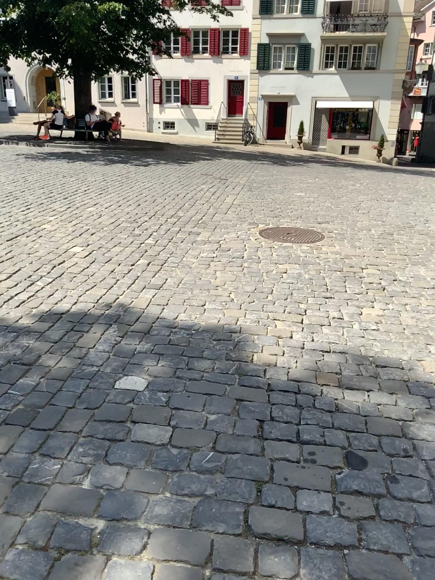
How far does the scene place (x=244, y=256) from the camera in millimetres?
4809

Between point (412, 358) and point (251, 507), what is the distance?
1653 mm

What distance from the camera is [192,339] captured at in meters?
3.12

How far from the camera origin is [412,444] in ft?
7.34

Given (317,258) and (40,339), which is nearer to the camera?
(40,339)

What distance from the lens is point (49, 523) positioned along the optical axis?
5.77 ft

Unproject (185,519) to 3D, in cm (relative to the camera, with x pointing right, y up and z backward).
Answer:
(-12, -85, -178)

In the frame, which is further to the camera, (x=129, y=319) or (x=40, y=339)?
(x=129, y=319)

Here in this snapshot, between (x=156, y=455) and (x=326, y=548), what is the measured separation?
0.79m

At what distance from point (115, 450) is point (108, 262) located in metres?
2.63

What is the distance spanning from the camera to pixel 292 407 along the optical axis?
2467mm

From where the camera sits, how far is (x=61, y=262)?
176 inches

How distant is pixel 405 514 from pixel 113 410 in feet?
4.51

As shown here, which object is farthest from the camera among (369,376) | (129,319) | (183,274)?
(183,274)

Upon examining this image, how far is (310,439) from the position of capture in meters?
2.24

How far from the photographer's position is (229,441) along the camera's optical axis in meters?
2.20

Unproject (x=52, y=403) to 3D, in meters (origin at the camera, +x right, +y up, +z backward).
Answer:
(-0.83, -0.58, -2.43)

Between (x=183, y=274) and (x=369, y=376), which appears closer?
(x=369, y=376)

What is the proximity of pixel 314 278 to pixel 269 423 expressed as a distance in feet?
7.05

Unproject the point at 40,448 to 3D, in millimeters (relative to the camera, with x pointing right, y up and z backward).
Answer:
(-780, -704, -2125)

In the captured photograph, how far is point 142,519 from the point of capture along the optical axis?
1.78m

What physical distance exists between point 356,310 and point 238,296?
0.91 meters

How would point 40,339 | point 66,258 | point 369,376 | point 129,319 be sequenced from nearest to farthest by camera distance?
point 369,376, point 40,339, point 129,319, point 66,258
